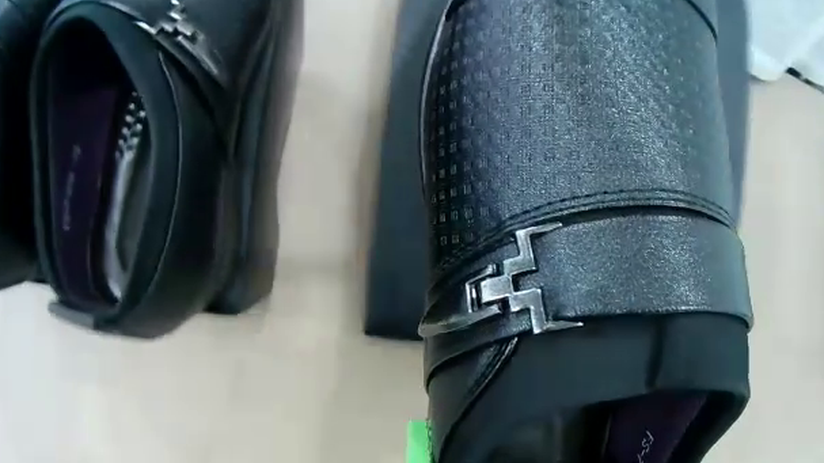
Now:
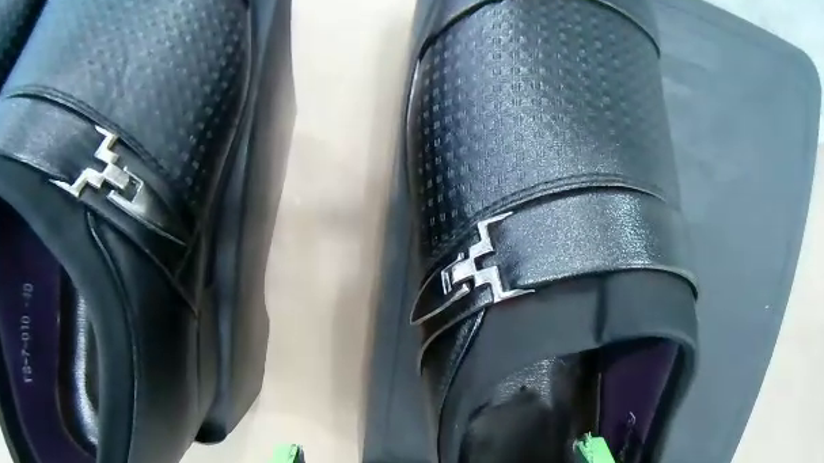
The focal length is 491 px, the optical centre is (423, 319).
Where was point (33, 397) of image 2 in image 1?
[68, 240]
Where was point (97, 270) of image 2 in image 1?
[161, 91]
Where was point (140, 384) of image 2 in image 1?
[181, 198]
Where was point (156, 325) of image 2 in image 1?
[199, 153]
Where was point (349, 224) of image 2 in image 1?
[351, 141]
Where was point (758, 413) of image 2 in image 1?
hidden
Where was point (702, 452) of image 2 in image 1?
hidden
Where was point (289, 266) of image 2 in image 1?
[298, 179]
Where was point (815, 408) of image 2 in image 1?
[796, 319]
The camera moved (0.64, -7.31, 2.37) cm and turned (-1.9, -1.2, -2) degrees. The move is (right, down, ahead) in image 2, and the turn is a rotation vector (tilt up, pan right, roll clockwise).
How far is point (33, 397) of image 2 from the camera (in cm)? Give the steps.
Same point in image 1: (68, 240)
Lens distortion: too large to triangulate
Depth ≈ 14.3 cm
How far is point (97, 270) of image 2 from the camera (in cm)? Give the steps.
Same point in image 1: (161, 91)
Lens distortion: too large to triangulate
Depth ≈ 11.6 cm
